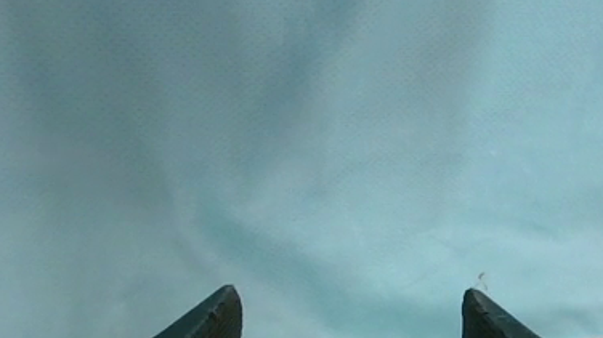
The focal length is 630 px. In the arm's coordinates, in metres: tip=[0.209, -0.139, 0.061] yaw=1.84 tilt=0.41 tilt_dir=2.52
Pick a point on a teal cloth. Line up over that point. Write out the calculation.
Teal cloth: at (355, 76)
Where the gripper would land: (297, 196)
Gap right in the picture ≈ 0.016 m
Gap up in the picture ≈ 0.037 m
Picture right, in the arm's axes = (cos(yaw), sin(yaw)) = (cos(1.84), sin(1.84)) = (-0.266, 0.964)
Picture up, in the arm's axes = (-sin(yaw), cos(yaw)) = (-0.964, -0.266)
Move = gap right · picture right + gap up · picture up = 0.016 · (-0.266, 0.964) + 0.037 · (-0.964, -0.266) = (-0.040, 0.006) m
Target = tip + move = (0.209, -0.139) + (-0.040, 0.006) = (0.169, -0.133) m
Length of the move = √((-0.040)² + 0.006²) = 0.040 m
Already lined up (within 0.02 m)? 0.040 ≥ 0.02, so no
